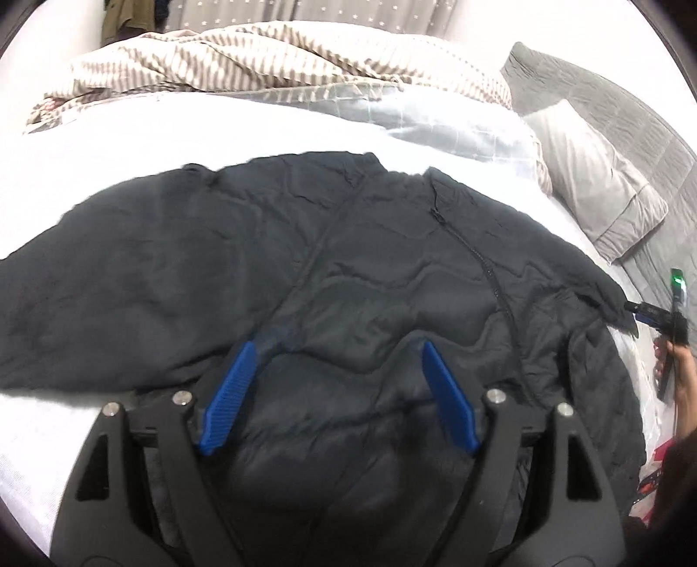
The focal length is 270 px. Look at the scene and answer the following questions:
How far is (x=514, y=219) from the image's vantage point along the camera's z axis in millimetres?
398

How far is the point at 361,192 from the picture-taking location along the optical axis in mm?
300

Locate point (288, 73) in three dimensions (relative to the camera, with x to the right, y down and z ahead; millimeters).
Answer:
(-109, -445, 448)

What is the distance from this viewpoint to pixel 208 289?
148mm

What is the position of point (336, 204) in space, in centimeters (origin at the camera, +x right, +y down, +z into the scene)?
(-0.1, -7.6, 26.6)

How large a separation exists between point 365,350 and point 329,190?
7.29 inches

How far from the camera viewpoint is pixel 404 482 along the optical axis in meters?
0.12

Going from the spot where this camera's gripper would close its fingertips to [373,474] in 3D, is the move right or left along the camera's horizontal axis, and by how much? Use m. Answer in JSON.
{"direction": "right", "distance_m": 0.021}

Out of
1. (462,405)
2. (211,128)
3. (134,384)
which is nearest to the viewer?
(462,405)

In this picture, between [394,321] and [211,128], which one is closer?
[394,321]

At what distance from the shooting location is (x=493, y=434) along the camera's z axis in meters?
0.05

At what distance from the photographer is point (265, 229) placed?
7.44 inches

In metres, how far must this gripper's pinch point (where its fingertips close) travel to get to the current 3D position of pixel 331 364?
0.02

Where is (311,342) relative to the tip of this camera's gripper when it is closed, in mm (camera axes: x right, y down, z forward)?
(-15, 1, 18)

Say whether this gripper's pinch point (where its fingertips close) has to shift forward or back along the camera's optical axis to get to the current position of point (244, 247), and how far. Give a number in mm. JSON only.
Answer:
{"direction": "forward", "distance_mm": 36}

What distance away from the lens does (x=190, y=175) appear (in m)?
0.19

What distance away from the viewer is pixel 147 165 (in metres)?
0.28

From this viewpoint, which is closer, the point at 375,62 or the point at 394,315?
the point at 394,315

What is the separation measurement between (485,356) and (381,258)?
0.12 meters

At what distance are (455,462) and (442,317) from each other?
0.11 meters

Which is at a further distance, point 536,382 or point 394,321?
point 536,382

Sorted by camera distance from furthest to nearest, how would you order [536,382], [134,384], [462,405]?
[536,382] → [134,384] → [462,405]

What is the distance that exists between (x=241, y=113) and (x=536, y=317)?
596 mm

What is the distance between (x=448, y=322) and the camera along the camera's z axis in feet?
0.62

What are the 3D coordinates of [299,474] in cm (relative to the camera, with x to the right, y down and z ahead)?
(-2.1, 10.6, 11.6)

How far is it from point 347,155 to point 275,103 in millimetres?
321

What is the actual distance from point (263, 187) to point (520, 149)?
2.490ft
